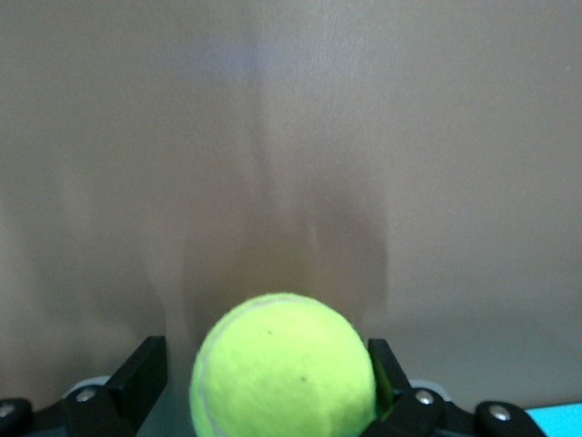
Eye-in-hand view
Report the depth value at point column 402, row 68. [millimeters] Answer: 152 mm.
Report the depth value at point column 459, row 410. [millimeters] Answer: 107 mm.
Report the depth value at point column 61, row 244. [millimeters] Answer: 153 mm.
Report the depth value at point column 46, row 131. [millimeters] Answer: 146 mm.
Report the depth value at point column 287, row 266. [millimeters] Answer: 161 mm.
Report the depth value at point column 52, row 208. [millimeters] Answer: 150 mm.
